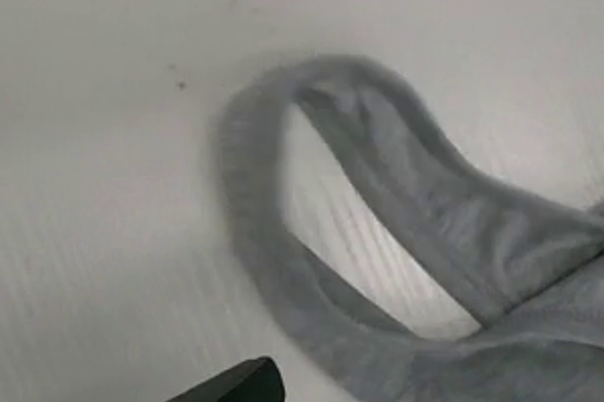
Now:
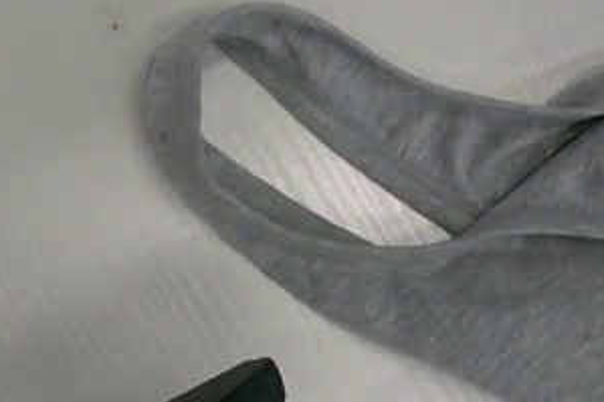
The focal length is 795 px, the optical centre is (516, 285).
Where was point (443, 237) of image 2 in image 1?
[471, 327]
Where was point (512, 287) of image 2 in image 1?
[532, 391]
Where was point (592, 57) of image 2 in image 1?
out of view
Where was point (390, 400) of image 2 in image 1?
out of view
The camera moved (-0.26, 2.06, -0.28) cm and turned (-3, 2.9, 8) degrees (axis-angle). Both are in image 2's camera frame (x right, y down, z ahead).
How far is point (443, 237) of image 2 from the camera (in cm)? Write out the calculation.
In image 1: (471, 327)
Lens distortion: small
Without the rotation = (471, 327) rotated by (3, -2.9, -8) degrees = (434, 294)
Shift in y = 294 - 237 = 57 px
Pixels from centre = 294 - 285 = 9 px
Depth = (focal length × move down - pixels from centre × move ahead) / shift = (795 × 2.06 - 9 × (-0.28)) / 57 = (1637.7 - (-2.52)) / 57 = 1640.22 / 57 = 28.8 cm
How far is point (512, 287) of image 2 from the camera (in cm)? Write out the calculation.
In image 1: (532, 391)
Lens distortion: small
Without the rotation = (532, 391) rotated by (3, -2.9, -8) degrees = (504, 349)
Shift in y = 349 - 287 = 62 px
Pixels from centre = 349 - 285 = 64 px
Depth = (focal length × move down - pixels from centre × move ahead) / shift = (795 × 2.06 - 64 × (-0.28)) / 62 = (1637.7 - (-17.92)) / 62 = 1655.62 / 62 = 26.7 cm
